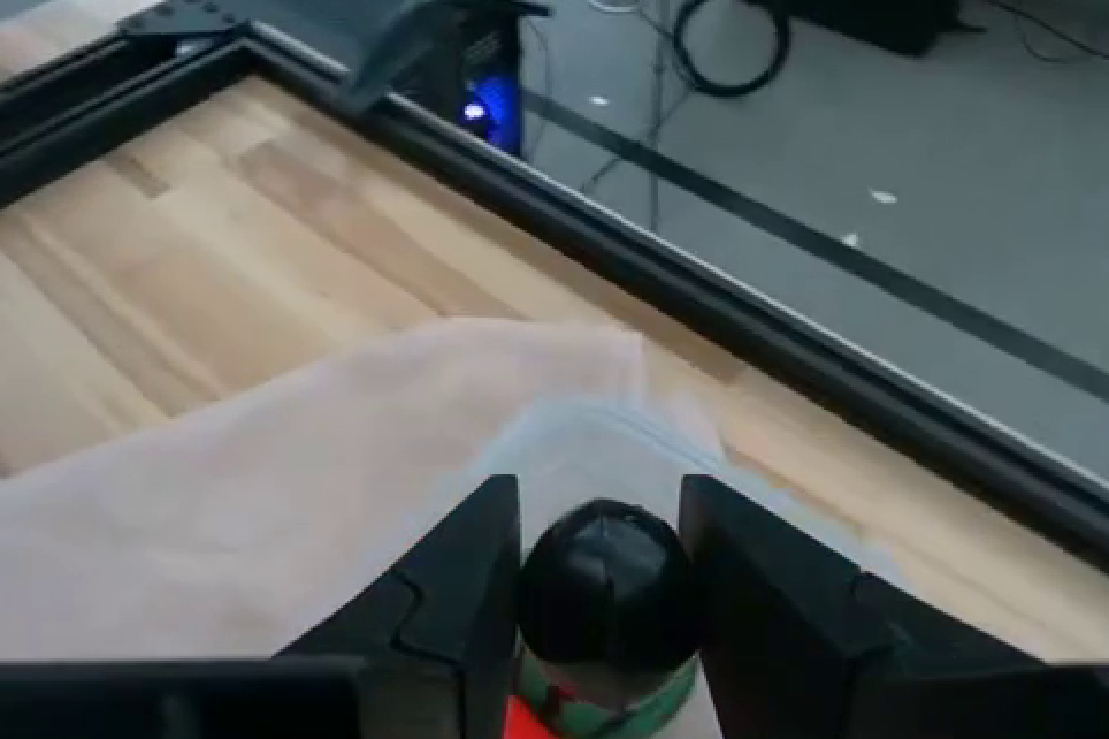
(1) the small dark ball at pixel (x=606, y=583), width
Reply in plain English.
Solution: Edge to edge, the small dark ball at pixel (x=606, y=583) spans 2.3cm.
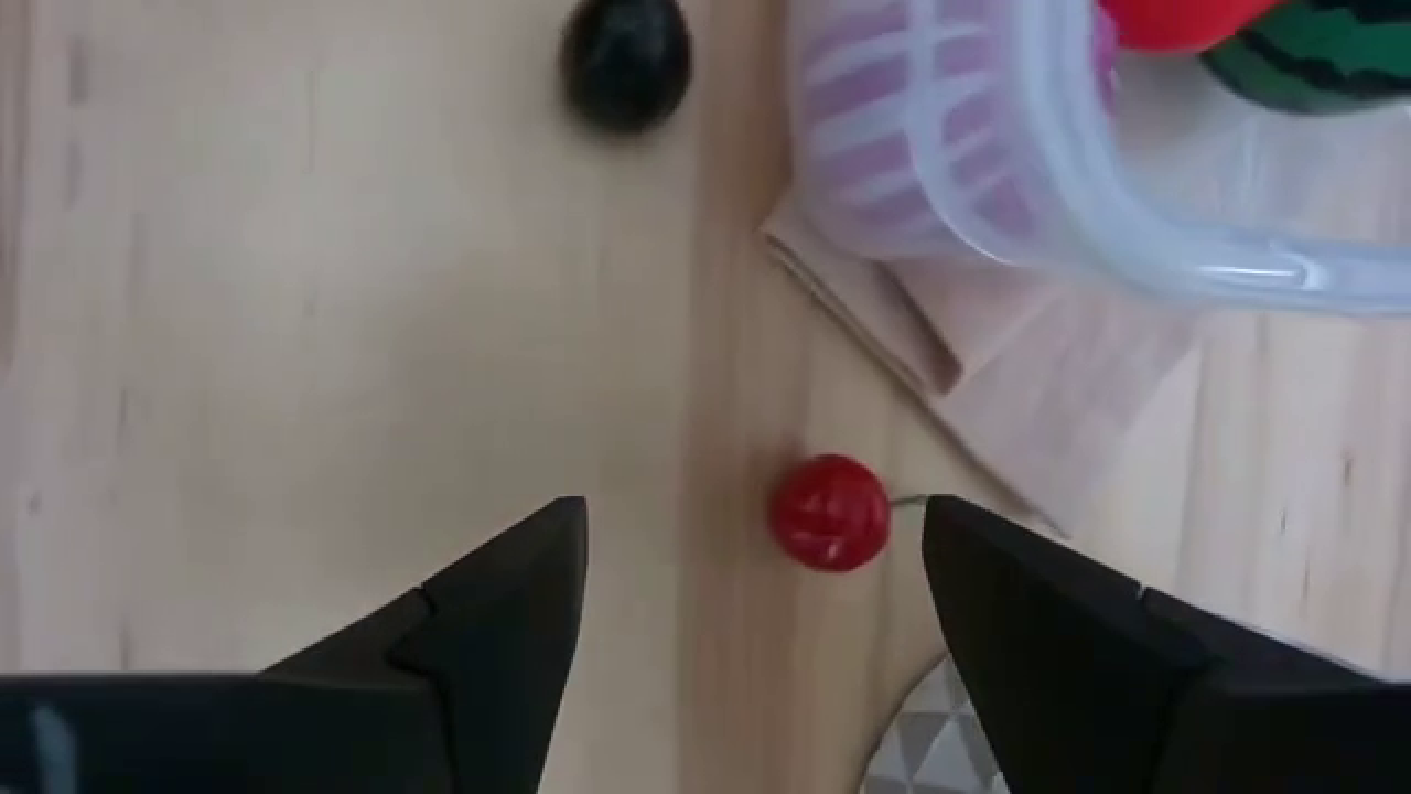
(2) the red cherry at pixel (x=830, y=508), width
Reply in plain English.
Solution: Edge to edge, the red cherry at pixel (x=830, y=508) spans 2.3cm.
